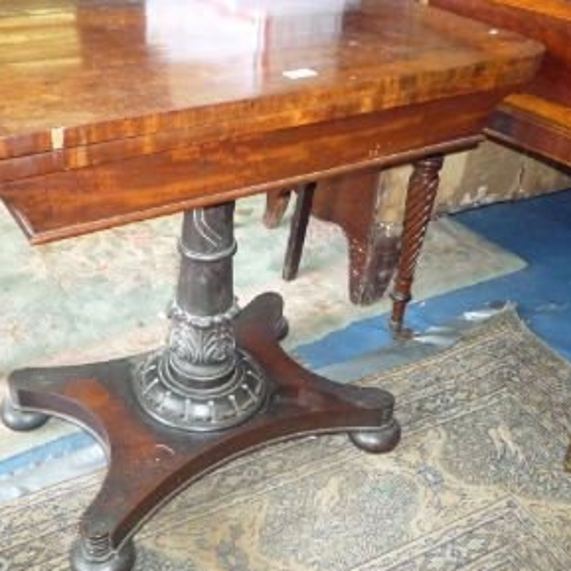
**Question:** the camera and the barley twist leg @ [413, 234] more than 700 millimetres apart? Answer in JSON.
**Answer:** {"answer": true}

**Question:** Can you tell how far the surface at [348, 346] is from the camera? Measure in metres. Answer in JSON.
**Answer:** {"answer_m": 1.976}

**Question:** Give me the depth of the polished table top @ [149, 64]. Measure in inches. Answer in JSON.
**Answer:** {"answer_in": 48.3}

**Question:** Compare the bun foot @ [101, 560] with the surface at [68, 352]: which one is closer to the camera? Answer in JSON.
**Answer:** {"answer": "bun foot @ [101, 560]"}

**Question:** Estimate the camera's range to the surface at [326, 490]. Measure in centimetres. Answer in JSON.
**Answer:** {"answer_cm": 163.7}

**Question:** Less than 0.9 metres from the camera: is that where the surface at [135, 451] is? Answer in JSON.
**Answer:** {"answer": false}

